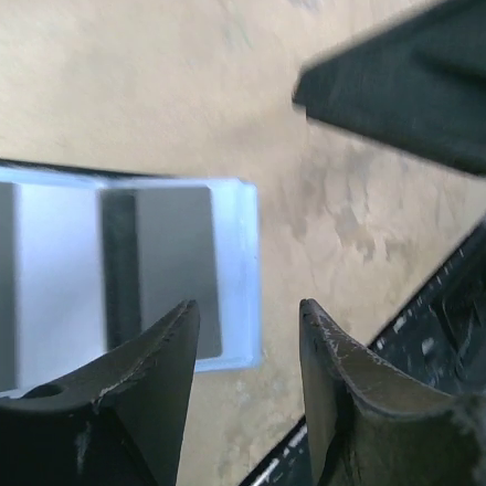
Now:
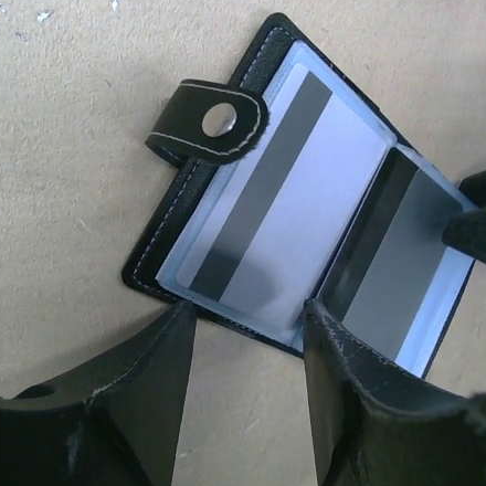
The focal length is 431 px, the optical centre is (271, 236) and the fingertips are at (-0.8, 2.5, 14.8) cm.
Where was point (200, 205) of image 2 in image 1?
out of view
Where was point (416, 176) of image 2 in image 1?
[139, 196]
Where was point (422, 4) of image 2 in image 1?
[90, 72]
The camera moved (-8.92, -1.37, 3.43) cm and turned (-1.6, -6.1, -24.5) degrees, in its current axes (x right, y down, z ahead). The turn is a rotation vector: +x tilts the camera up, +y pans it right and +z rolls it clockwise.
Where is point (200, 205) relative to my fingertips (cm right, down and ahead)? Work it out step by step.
In image 1: out of view, so can't triangulate
Estimated depth ≈ 14.1 cm
Right of the camera = (x - centre x) · depth / focal length = (200 - 271) · 14.1 / 431 = -2.3 cm
Down from the camera = (y - centre y) · depth / focal length = (205 - 236) · 14.1 / 431 = -1.0 cm
From the fingertips = (right, down, depth) - fingertips = (-2.3, -1.0, 14.1) - (-0.8, 2.5, 14.8) = (-1.5, -3.5, -0.7) cm
If I closed now, would that point be between the fingertips? no
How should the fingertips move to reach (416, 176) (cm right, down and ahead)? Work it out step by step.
In image 1: (139, 196)
Lens distortion: small
Corrected for the turn = (139, 196) rotated by (1.6, 6.1, 24.5) degrees = (216, 145)
Shift in x = 216 - 416 = -200 px
Pixels from centre = 216 - 271 = -55 px
Depth = (focal length · move right - pixels from centre · move ahead) / shift = (431 · (-8.92) - (-55) · 3.43) / (-200) = (-3844.52 - (-188.65)) / (-200) = -3655.87 / (-200) = 18.3 cm
Right of the camera = (x - centre x) · depth / focal length = (416 - 271) · 18.3 / 431 = 6.2 cm
Down from the camera = (y - centre y) · depth / focal length = (176 - 236) · 18.3 / 431 = -2.5 cm
From the fingertips = (right, down, depth) - fingertips = (6.2, -2.5, 18.3) - (-0.8, 2.5, 14.8) = (7.0, -5.0, 3.5) cm
If I closed now, would that point be between the fingertips? no
